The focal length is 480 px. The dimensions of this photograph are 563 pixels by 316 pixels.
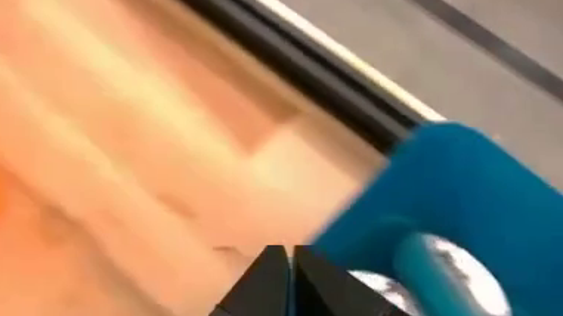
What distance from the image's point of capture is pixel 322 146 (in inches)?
10.00

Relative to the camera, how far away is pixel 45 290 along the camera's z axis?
7.89 inches

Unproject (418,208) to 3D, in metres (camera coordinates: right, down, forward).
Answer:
(0.057, 0.022, 0.203)

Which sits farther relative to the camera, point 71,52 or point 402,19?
point 402,19

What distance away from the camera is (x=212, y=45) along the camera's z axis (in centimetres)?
27.8

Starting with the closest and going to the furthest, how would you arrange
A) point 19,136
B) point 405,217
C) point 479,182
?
1. point 479,182
2. point 405,217
3. point 19,136

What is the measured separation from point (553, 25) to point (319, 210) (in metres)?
1.669

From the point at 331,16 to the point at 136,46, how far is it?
1.310 m

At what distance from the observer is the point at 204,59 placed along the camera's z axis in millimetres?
273

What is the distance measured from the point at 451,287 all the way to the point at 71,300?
16.0 cm

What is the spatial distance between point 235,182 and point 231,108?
4.4 centimetres

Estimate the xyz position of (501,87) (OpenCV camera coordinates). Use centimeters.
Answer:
(64.1, -20.3, 145.3)

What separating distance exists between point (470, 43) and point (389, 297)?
4.872 ft

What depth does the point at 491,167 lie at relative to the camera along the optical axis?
183mm

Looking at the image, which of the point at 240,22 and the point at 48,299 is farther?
the point at 240,22

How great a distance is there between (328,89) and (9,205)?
169mm

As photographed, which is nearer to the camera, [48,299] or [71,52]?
[48,299]

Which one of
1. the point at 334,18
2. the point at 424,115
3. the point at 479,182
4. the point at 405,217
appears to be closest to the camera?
the point at 479,182

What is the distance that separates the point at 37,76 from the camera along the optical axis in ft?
0.834

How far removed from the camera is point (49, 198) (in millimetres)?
221

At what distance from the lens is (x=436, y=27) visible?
1539mm

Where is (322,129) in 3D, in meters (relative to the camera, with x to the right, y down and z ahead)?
(0.022, -0.015, 0.259)

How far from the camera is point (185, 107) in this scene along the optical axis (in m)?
0.256
